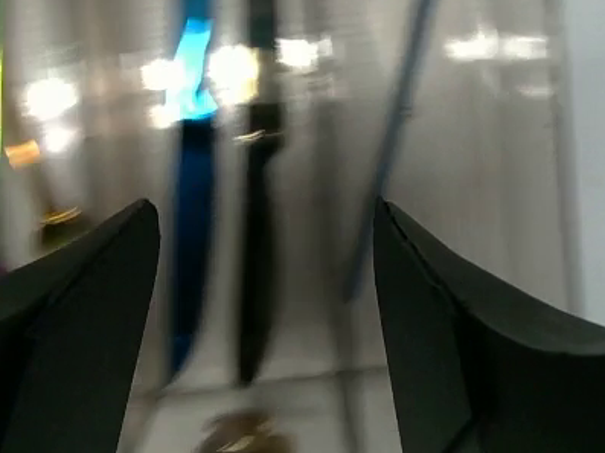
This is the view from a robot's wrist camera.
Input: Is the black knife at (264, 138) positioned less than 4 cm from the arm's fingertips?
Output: No
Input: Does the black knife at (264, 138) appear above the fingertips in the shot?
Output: Yes
